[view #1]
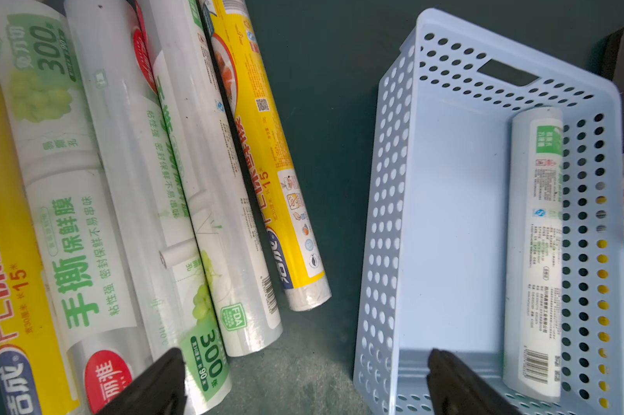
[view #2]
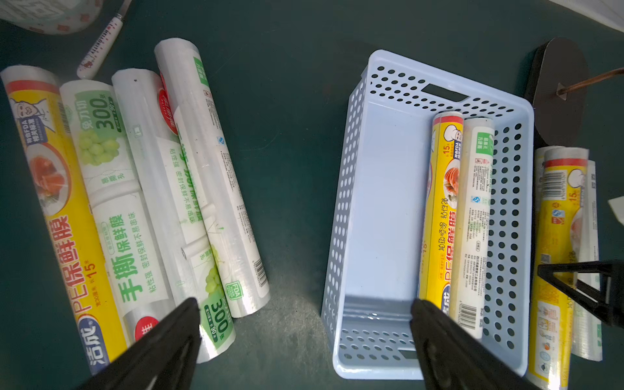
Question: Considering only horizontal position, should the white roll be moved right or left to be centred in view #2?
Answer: right

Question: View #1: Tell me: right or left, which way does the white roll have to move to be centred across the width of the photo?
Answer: left

